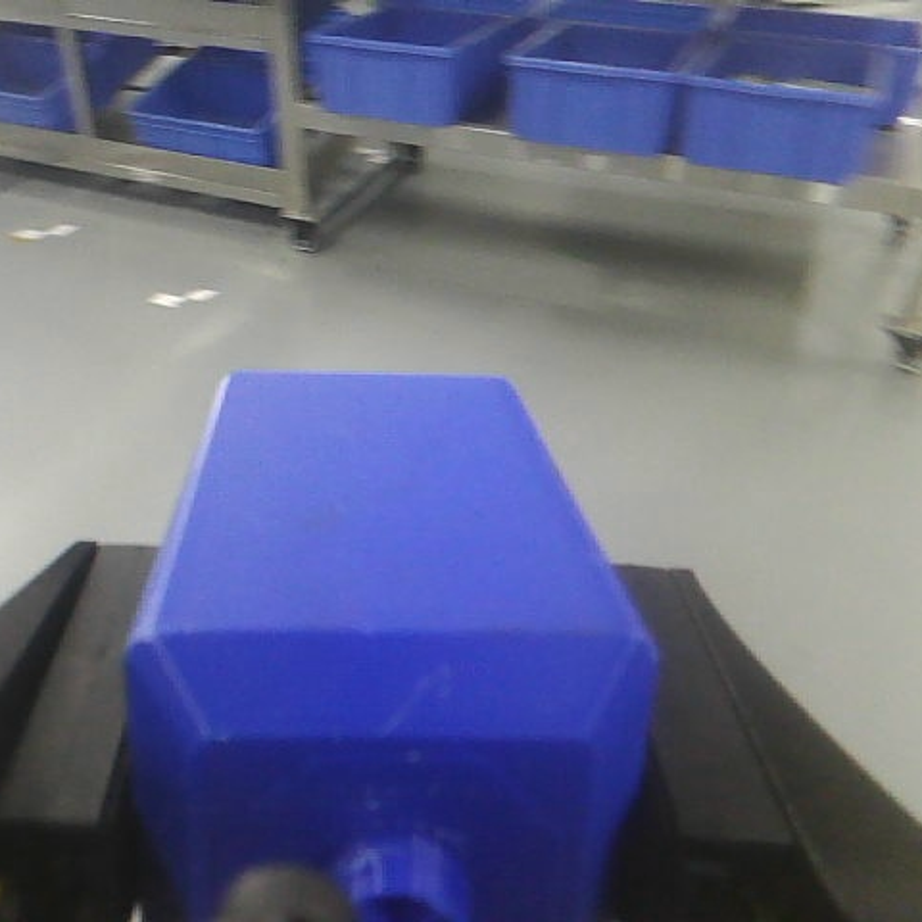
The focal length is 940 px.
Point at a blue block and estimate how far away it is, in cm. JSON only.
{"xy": [392, 654], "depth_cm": 8.3}
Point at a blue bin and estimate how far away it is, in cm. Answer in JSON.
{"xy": [759, 123], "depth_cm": 174.2}
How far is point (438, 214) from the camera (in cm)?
257.1
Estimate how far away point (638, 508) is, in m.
1.59
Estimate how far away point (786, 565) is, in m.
1.47
